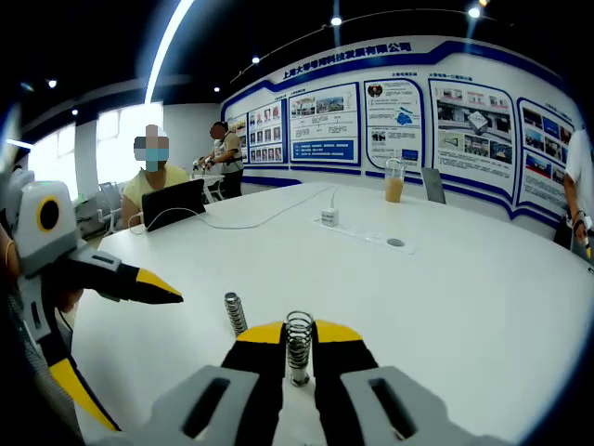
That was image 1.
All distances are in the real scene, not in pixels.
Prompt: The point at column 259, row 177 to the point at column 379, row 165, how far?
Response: It comes to 2.37 m.

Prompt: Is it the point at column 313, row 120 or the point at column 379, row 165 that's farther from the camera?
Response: The point at column 313, row 120 is farther.

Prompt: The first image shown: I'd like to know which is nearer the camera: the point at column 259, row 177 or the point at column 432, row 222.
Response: Going with the point at column 432, row 222.

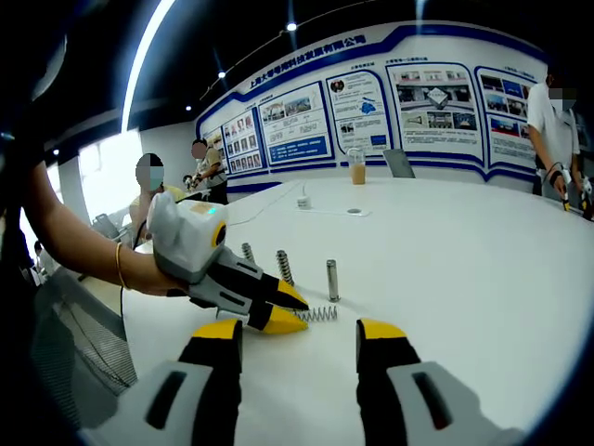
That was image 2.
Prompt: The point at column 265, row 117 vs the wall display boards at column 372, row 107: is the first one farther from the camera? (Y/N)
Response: Y

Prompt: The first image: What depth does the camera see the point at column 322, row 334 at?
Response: 0.09 m.

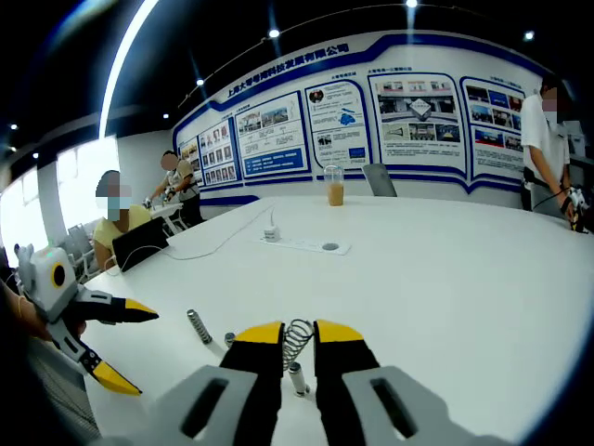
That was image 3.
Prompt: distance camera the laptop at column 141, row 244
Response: Somewhere near 0.52 m.

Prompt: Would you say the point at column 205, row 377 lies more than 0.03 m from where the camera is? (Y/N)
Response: Y

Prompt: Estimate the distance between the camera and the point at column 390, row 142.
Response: It's 1.71 m away.

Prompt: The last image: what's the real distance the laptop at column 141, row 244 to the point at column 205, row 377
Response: That's roughly 0.71 m.

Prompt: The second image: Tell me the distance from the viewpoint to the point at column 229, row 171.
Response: I'd estimate 3.83 m.

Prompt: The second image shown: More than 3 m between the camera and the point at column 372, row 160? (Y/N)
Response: N

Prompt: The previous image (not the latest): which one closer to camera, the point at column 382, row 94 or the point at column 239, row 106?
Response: The point at column 382, row 94 is in front.

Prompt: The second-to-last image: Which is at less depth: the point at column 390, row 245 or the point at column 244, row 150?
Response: It looks like the point at column 390, row 245 is nearer.

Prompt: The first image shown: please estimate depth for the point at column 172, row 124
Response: The camera is 3.28 m from the point at column 172, row 124.

